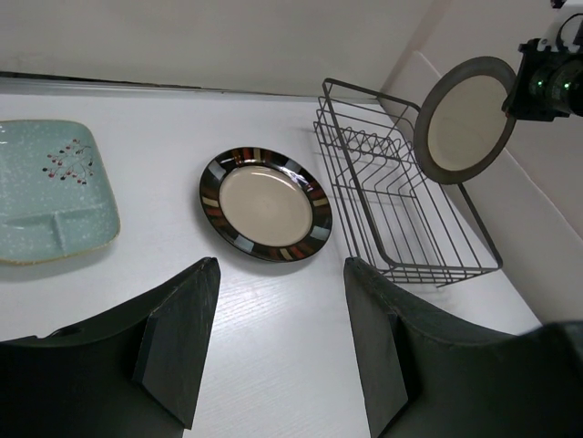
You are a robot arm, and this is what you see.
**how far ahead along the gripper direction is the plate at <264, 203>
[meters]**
0.307 m

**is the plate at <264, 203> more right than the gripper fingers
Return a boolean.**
false

